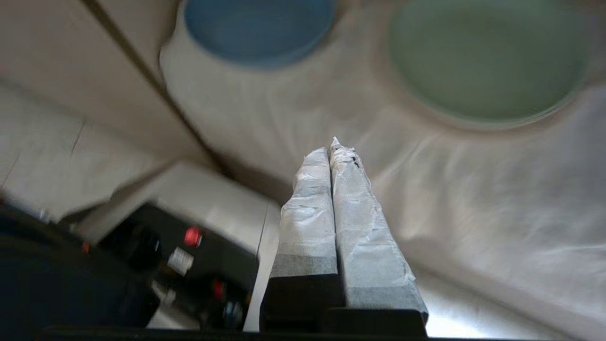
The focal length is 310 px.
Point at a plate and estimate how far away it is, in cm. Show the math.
Location: (257, 28)
Edges: (188, 34), (326, 34)
Span in the image = 326 - 188 = 138 px
True span ≈ 17.9 cm
Distance from the camera = focal length · true span / span in the image = 310 · 17.9 / 138 = 40.2 cm
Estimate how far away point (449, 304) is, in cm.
66.1
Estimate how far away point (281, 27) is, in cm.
40.2
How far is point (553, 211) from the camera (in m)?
0.293
